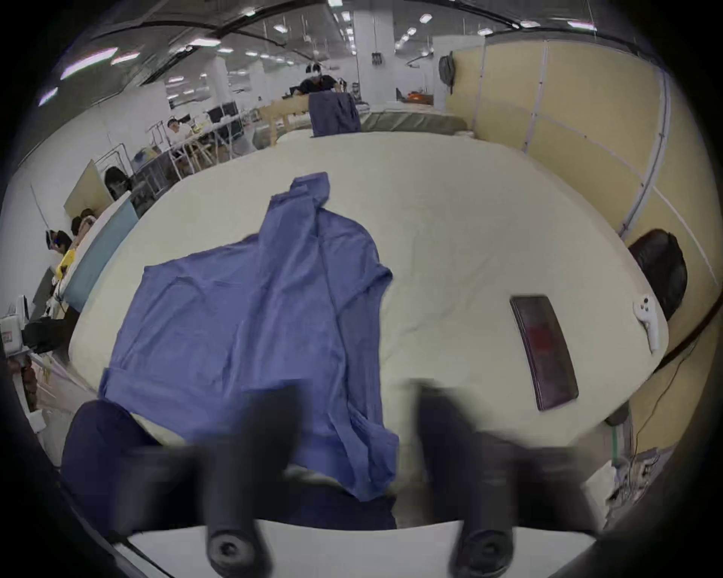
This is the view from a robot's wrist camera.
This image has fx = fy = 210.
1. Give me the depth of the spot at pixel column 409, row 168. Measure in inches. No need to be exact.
Close to 21 in.
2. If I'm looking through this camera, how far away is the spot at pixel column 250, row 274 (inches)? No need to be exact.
Roughly 12 in from the viewpoint.
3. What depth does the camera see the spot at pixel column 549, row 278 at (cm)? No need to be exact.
It's about 28 cm away.
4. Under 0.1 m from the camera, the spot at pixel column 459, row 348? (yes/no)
No.
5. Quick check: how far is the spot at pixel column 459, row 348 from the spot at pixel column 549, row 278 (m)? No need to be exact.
I get 0.24 m.
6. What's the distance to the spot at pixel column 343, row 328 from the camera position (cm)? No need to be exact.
25 cm from the camera.
